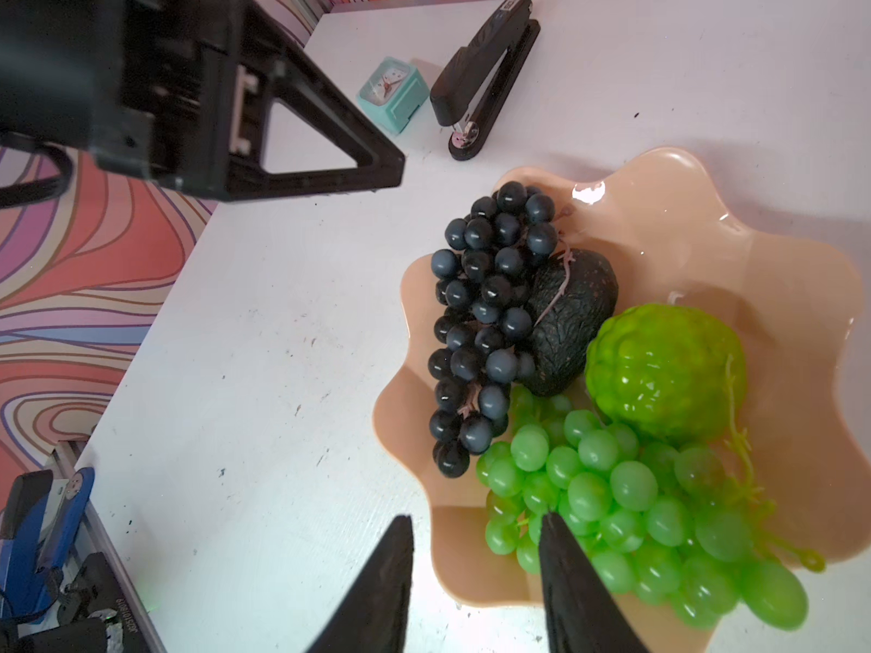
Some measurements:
Suppose the robot picks up the black stapler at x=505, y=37, then the bumpy lime-green ball. Which way does its hand move between the picks, right or left?
1) left
2) right

2)

If the photo were flipped upside down, which of the dark avocado or the black stapler would end up nearer the bottom edge?
1) the black stapler
2) the dark avocado

1)

Gripper's trailing side when heading for the bumpy lime-green ball, camera view: left or right?
1) right
2) left

2)

Which word, left or right, makes 'the dark avocado is not to the ___ of the gripper' false from the camera's view?
1) right
2) left

1)

If a radar at the camera scanned the scene, which of the black stapler or the dark avocado would give the shorter echo delay?
1) the black stapler
2) the dark avocado

2)

Suppose both were swapped for identical balls at the same spots. Which ball would appear tinier, the black stapler or the dark avocado?
1) the black stapler
2) the dark avocado

1)

